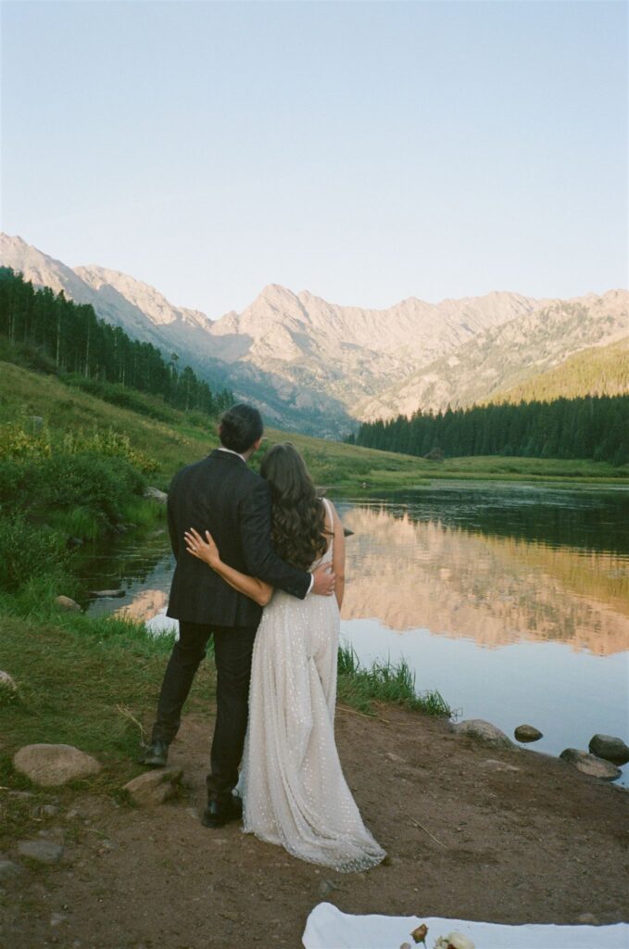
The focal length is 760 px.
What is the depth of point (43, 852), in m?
5.316
